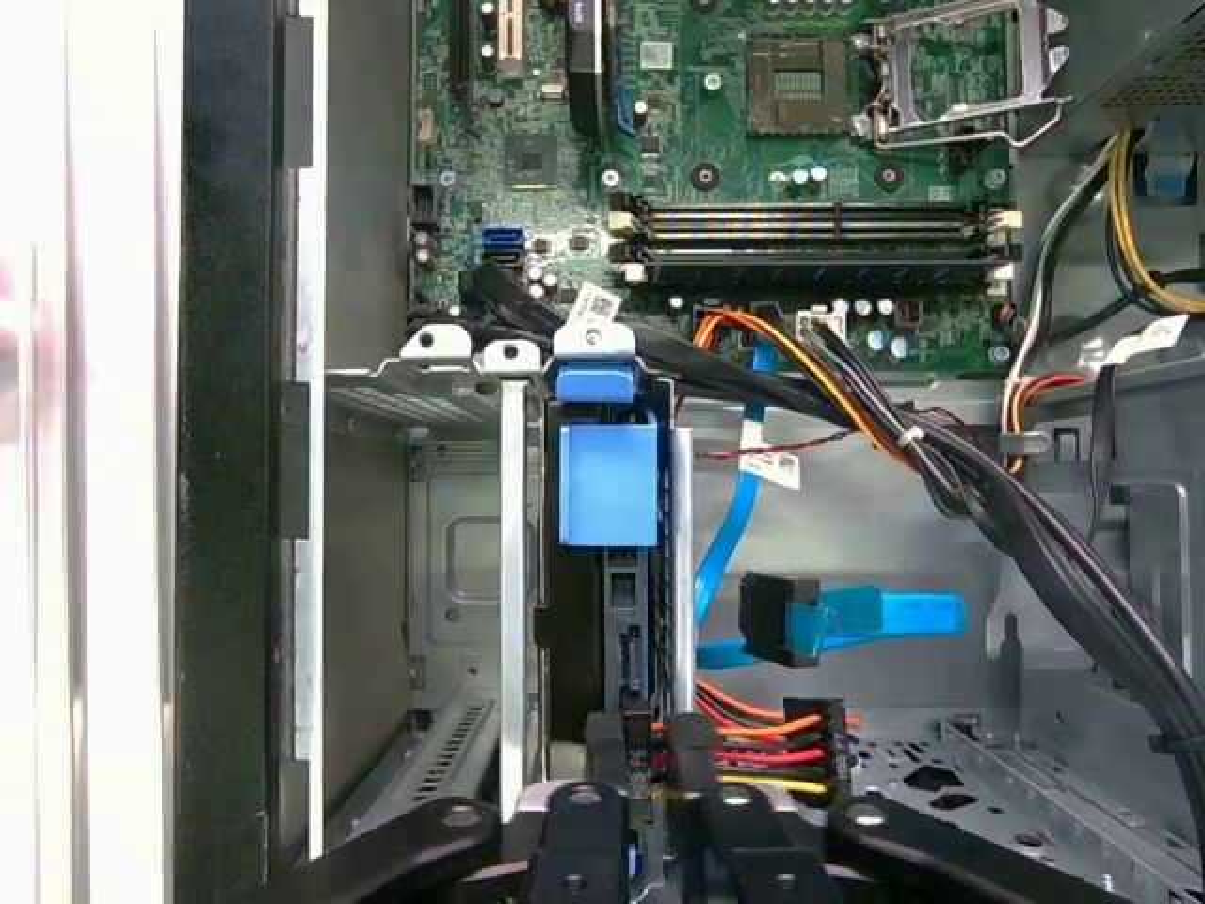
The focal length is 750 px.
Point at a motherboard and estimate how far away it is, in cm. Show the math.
Position in the image: (671, 155)
Opposite edges: (415, 187), (1012, 187)
Size in pixels = 1012 - 415 = 597 px
Physical size ≈ 24.2 cm
Distance from the camera = focal length * physical size / size in pixels = 750 * 24.2 / 597 = 30.4 cm
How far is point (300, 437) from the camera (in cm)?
15.1
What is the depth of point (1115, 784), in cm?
24.7
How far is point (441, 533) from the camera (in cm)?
31.6
